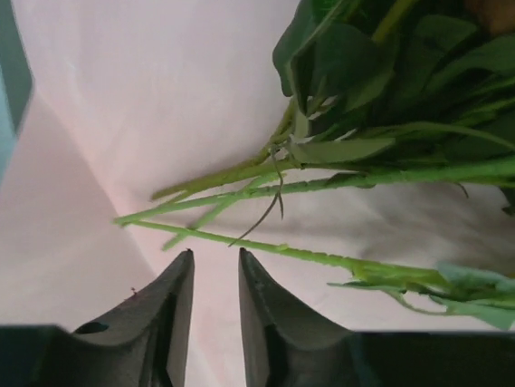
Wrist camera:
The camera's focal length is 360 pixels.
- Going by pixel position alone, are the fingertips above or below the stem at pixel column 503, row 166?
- Below.
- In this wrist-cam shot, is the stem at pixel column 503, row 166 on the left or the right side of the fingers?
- Right.
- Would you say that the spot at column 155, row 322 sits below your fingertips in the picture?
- Yes.
